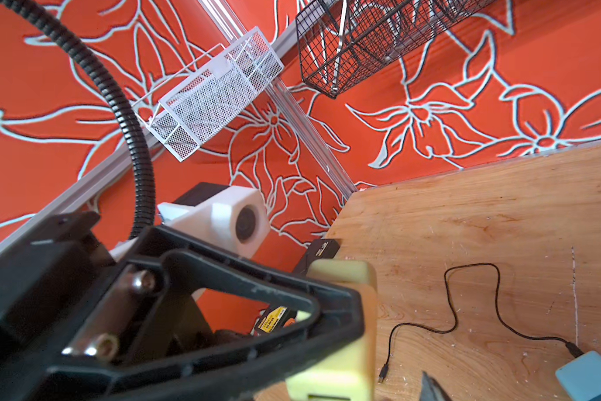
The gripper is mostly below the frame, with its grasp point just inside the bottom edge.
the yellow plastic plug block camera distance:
3.8 inches
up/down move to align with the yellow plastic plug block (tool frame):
0.2 inches up
